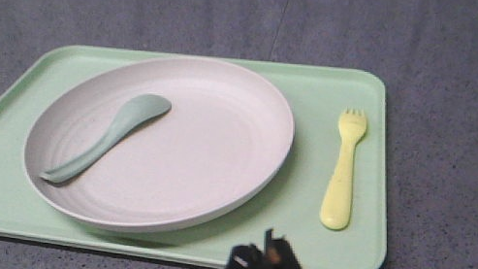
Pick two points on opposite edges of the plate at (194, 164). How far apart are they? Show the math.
Real size ≈ 21.8 cm
Opposite edges: (30, 182), (289, 108)
Size in the image = sqrt((289 - 30)^2 + (182 - 108)^2) = 269 px
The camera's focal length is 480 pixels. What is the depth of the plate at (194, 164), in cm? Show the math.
Depth = focal length * real size / size in the image = 480 * 21.8 / 269 = 38.9 cm
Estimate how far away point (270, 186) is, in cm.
39.2
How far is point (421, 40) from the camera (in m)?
0.578
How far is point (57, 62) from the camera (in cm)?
55.6
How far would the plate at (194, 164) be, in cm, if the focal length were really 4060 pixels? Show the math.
Depth = focal length * real size / size in the image = 4060 * 21.8 / 269 = 329.0 cm
